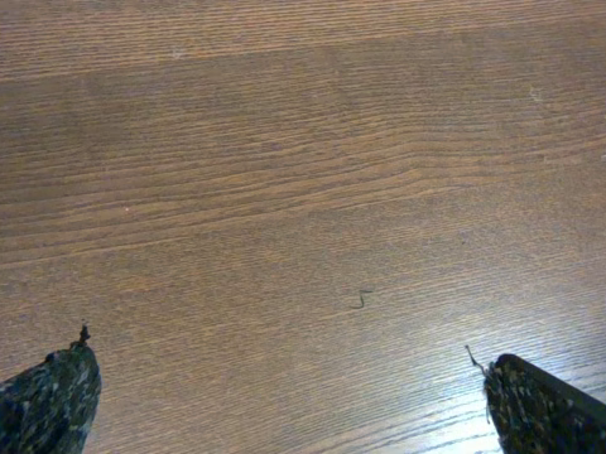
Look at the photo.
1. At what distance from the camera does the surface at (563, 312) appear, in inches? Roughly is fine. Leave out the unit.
10
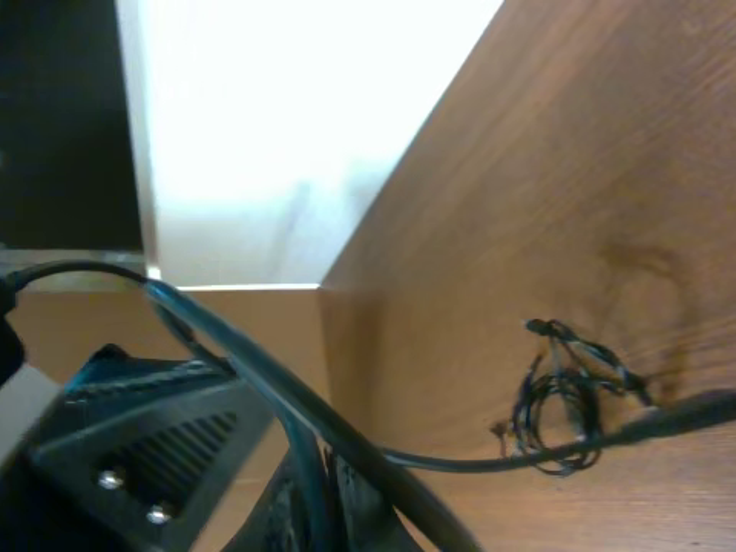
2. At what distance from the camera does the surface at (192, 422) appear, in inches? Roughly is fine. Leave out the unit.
6
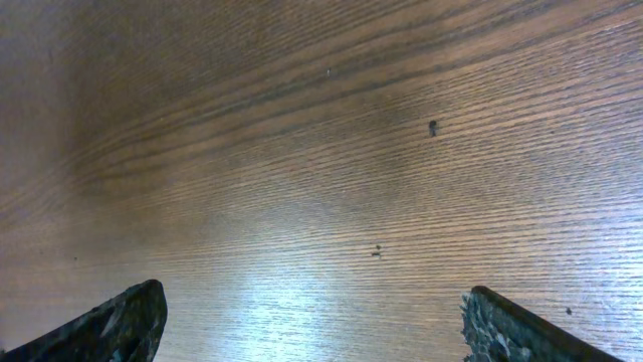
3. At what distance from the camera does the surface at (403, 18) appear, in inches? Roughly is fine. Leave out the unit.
5
